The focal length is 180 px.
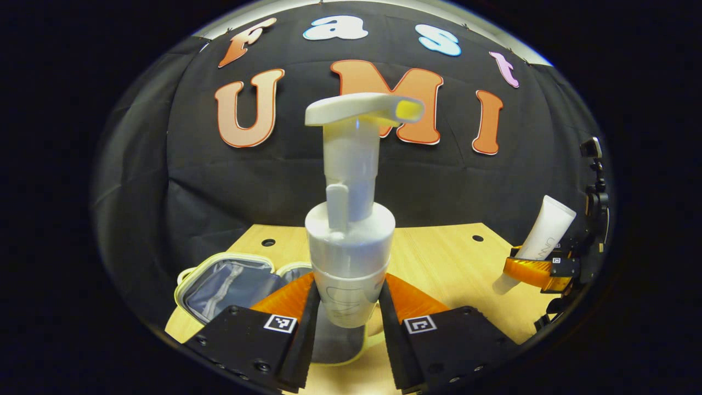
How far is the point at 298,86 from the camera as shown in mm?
443

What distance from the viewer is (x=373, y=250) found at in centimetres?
7.9

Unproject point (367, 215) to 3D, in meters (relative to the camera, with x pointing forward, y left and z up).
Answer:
(0.085, -0.008, -0.008)

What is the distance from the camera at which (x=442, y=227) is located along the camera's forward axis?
2.376 ft

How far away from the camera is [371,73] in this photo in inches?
16.63

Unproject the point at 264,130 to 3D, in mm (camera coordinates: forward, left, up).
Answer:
(507, 297, 276)

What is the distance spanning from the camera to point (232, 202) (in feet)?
2.154

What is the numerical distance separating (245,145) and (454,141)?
789mm

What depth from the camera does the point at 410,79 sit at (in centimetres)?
43.0

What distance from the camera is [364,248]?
0.077 metres

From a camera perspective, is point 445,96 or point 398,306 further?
point 445,96

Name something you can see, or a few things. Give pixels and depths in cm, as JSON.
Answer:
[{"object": "pump bottle", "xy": [350, 231], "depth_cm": 8.0}]

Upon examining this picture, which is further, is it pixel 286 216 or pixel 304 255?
pixel 286 216

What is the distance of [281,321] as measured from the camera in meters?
0.061

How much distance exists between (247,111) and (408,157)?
2.023 ft

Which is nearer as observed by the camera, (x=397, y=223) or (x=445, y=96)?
(x=445, y=96)

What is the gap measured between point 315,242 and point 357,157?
0.164ft

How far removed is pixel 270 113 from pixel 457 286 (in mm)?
850
